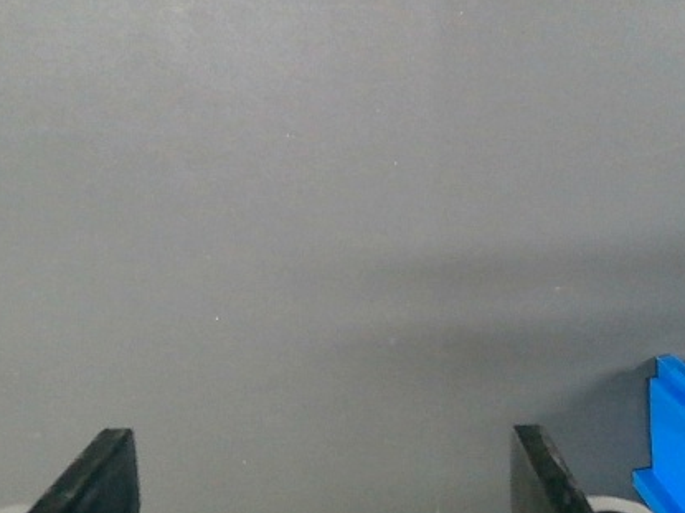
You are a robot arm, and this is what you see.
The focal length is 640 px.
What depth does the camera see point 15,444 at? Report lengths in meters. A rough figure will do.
0.62 meters.
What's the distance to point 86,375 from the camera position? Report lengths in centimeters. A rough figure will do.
60 centimeters.
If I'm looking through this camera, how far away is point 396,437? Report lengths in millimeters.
614 millimeters.
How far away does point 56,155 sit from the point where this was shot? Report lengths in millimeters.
555 millimeters.
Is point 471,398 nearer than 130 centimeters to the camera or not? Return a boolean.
True
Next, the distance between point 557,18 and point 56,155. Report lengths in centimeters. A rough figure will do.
44 centimeters.
